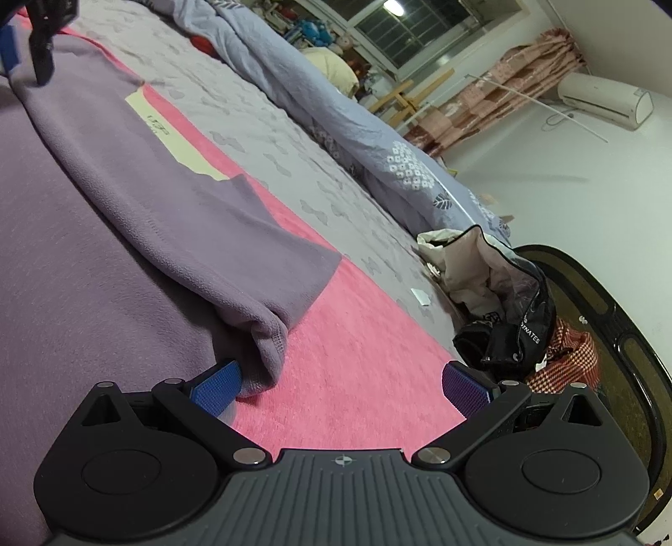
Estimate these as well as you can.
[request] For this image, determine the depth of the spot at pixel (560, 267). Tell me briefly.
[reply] It's roughly 119.9 cm from the lens.
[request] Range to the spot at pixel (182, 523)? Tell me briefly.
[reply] It's roughly 3.5 cm from the lens.
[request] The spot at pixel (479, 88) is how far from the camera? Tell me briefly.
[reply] Roughly 166.3 cm from the viewpoint.
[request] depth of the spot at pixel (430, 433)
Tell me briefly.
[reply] 27.7 cm or so.
